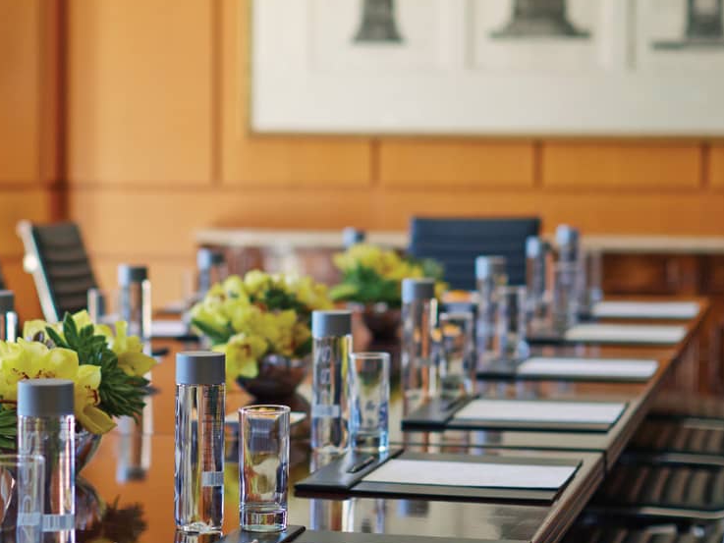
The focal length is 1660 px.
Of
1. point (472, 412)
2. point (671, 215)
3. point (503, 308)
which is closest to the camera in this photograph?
point (472, 412)

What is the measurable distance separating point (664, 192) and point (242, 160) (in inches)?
77.7

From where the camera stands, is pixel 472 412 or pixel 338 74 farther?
pixel 338 74

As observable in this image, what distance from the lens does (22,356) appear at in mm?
2398

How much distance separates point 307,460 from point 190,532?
0.67 meters

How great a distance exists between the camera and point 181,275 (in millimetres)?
8151

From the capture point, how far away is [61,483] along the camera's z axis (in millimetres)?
1992

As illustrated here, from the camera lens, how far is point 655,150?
7731 mm

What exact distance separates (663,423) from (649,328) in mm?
327

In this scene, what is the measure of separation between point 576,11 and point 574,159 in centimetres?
67

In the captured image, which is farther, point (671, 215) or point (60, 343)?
point (671, 215)

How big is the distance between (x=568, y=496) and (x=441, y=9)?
5.39 m

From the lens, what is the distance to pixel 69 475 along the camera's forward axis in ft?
6.59

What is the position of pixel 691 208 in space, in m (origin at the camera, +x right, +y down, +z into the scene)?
(1.48, -0.28, 7.71)

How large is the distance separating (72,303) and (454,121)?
2.56 metres

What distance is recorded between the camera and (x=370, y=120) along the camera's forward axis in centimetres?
788

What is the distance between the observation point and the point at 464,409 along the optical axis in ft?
11.9

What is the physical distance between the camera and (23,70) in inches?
304

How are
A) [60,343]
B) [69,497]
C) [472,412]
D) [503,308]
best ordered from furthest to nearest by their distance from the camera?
1. [503,308]
2. [472,412]
3. [60,343]
4. [69,497]

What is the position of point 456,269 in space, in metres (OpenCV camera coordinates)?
(0.36, -0.01, 6.52)

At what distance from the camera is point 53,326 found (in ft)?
8.65

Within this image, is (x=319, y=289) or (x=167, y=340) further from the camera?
(x=167, y=340)

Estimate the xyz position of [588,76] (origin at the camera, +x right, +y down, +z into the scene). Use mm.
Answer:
(1024, -886, 7709)
